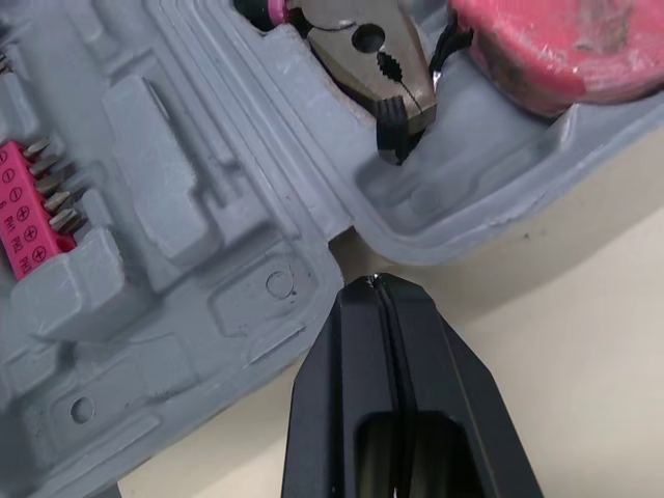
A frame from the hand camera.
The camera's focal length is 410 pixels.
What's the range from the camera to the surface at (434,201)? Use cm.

10.7

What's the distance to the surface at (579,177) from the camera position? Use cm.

9.0

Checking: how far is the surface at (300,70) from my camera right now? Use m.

0.117

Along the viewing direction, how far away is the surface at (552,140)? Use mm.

102

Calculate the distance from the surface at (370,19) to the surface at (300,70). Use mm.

25

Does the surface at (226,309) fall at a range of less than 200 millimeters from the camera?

Yes.

